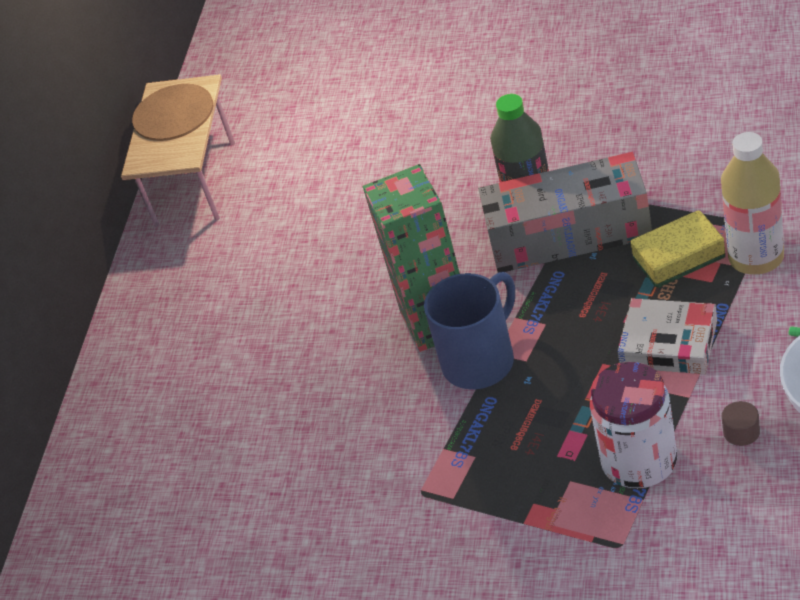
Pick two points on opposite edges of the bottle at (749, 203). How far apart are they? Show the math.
Physical size ≈ 5.9 cm
Edges: (723, 205), (780, 201)
Apparent size = √((780 - 723)² + (205 - 201)²) = 57 px
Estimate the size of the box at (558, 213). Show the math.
Physical size ≈ 17.8 cm
Edges: (488, 230), (646, 193)
Apparent size = √((646 - 488)² + (230 - 193)²) = 162 px
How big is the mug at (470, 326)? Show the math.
Physical size ≈ 12.3 cm
Edges: (469, 273), (472, 388)
Apparent size = √((472 - 469)² + (388 - 273)²) = 115 px
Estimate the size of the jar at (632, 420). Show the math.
Physical size ≈ 12.7 cm
Edges: (622, 362), (645, 486)
Apparent size = √((645 - 622)² + (486 - 362)²) = 126 px
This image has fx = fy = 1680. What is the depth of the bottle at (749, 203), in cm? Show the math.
Depth = focal length × physical size / apparent size = 1680 × 5.9 / 57 = 173.9 cm
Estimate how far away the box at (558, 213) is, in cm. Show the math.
Depth = focal length × physical size / apparent size = 1680 × 17.8 / 162 = 184.6 cm
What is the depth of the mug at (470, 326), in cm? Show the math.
Depth = focal length × physical size / apparent size = 1680 × 12.3 / 115 = 179.7 cm
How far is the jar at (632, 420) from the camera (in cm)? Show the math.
Depth = focal length × physical size / apparent size = 1680 × 12.7 / 126 = 169.3 cm
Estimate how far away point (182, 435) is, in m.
1.837
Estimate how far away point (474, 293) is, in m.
1.798
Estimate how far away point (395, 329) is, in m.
1.881
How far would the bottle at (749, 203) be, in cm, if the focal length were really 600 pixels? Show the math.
Depth = focal length × physical size / apparent size = 600 × 5.9 / 57 = 62.1 cm
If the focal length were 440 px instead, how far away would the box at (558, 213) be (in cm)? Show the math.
Depth = focal length × physical size / apparent size = 440 × 17.8 / 162 = 48.3 cm
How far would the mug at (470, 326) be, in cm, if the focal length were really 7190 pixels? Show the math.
Depth = focal length × physical size / apparent size = 7190 × 12.3 / 115 = 769.0 cm
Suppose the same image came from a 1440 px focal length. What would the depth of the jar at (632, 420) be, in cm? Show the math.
Depth = focal length × physical size / apparent size = 1440 × 12.7 / 126 = 145.1 cm
